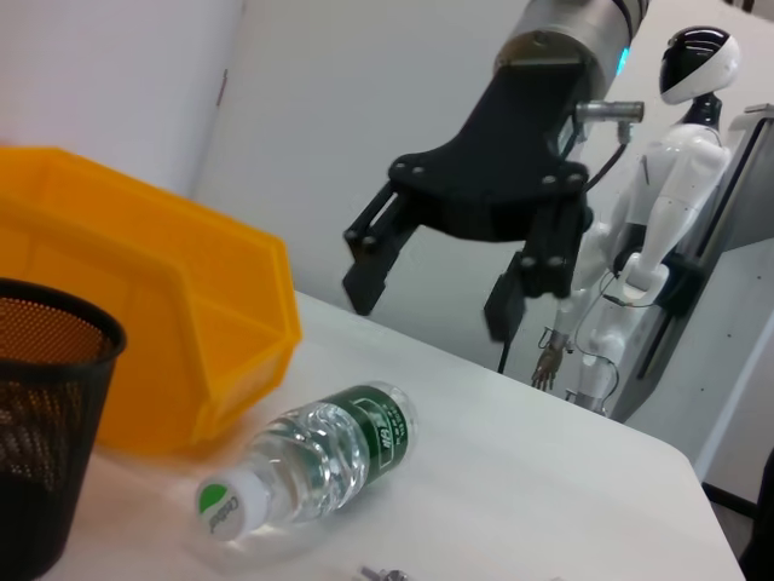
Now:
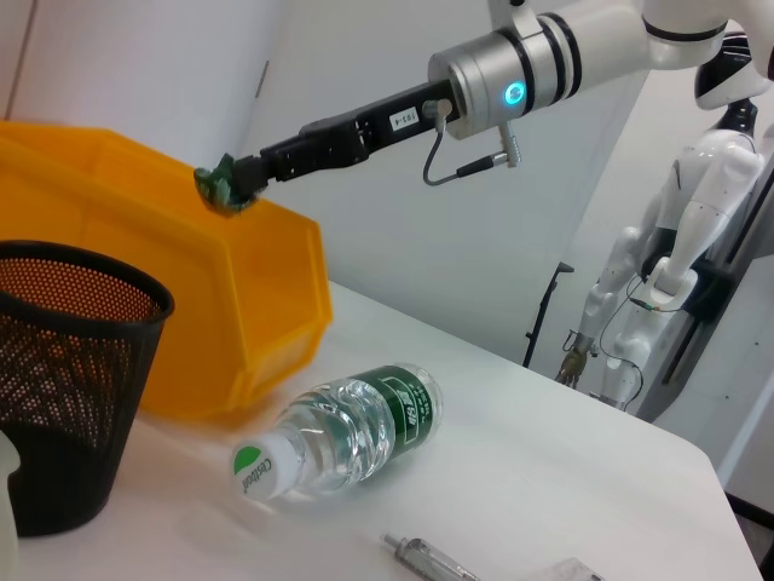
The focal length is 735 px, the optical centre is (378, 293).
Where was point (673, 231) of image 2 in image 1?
[642, 227]
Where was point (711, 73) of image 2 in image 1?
[676, 68]
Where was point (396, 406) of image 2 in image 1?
[369, 429]
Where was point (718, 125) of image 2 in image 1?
[684, 119]
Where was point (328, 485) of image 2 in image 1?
[301, 517]
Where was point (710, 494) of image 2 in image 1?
[691, 499]
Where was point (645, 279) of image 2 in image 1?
[617, 274]
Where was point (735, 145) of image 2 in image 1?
[702, 139]
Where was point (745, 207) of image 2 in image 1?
[713, 200]
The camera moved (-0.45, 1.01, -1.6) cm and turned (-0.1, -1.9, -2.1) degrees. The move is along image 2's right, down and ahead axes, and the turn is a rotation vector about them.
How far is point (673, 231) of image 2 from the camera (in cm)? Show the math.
In image 1: (642, 227)
Lens distortion: small
Corrected for the turn = (642, 227) rotated by (0.1, 1.9, 2.1) degrees = (672, 235)
Parallax in y = 235 - 231 = 4 px, too small to triangulate
Estimated depth ≈ 190.4 cm
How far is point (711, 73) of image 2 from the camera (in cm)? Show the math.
In image 1: (676, 68)
Lens distortion: small
Corrected for the turn = (676, 68) rotated by (0.1, 1.9, 2.1) degrees = (713, 75)
Parallax in x = 713 - 711 = 2 px, too small to triangulate
Estimated depth ≈ 191.3 cm
